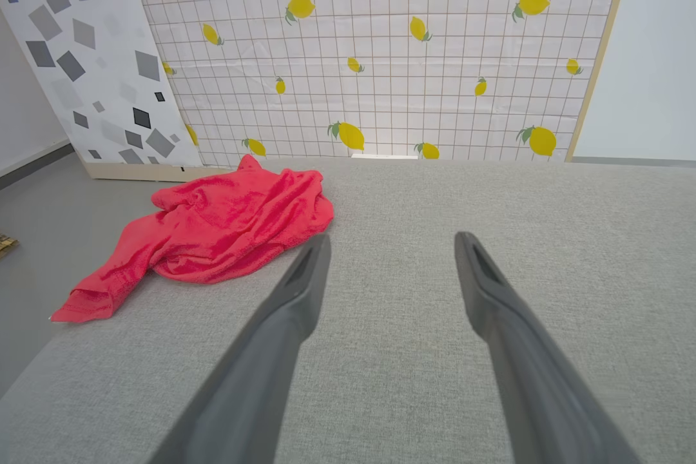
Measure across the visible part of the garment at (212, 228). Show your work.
Actual size ≈ 25.0 cm
Edges: (79, 281), (321, 185)
Size in the image = √((321 − 79)² + (281 − 185)²) = 260 px
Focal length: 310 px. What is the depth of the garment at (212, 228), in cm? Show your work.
Distance = focal length × actual size / size in the image = 310 × 25.0 / 260 = 29.8 cm
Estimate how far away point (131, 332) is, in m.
0.261
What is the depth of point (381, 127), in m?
0.971
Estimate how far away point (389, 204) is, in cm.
37.9
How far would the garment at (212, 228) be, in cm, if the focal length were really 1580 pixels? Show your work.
Distance = focal length × actual size / size in the image = 1580 × 25.0 / 260 = 151.9 cm
